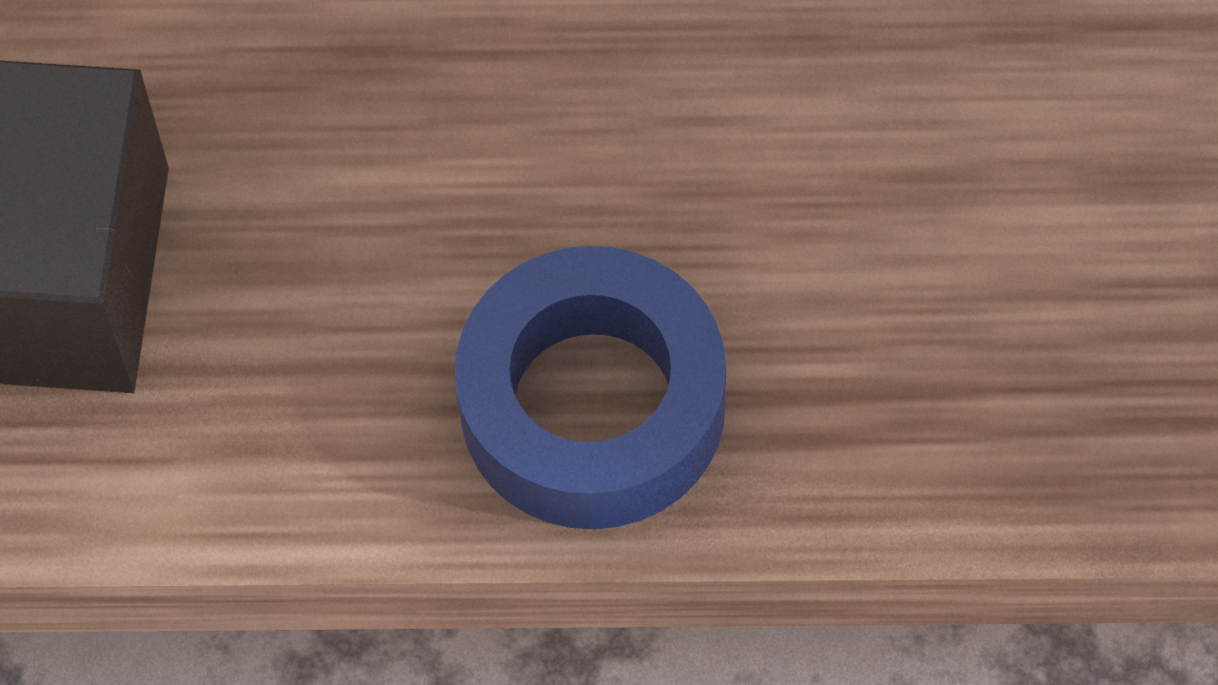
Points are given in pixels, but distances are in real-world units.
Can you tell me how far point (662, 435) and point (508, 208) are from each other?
0.070 meters

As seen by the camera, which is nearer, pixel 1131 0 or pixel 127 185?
pixel 127 185

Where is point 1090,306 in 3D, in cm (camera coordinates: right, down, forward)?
(9.8, -0.7, 75.9)

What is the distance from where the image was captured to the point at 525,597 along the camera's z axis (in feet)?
2.449

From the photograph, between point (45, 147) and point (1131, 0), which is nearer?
point (45, 147)

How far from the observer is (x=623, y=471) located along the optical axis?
0.725 metres

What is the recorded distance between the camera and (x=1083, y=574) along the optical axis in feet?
2.415

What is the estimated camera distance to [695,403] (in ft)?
2.399

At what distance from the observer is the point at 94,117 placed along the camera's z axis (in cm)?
73.2

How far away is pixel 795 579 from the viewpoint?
738 millimetres

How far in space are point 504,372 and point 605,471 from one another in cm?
2.9

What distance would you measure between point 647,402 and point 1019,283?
0.265 feet

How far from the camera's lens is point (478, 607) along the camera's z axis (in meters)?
0.751

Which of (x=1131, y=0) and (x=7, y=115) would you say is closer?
(x=7, y=115)

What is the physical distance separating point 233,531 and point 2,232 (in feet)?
0.250

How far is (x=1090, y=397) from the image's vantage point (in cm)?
75.0

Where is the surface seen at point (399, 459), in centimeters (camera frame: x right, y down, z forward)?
(-4.2, 2.4, 74.8)

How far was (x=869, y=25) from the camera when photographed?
787mm

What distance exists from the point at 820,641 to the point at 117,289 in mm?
730

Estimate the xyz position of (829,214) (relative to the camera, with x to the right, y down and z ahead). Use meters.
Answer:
(0.046, -0.027, 0.769)

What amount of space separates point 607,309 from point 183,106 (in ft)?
0.348
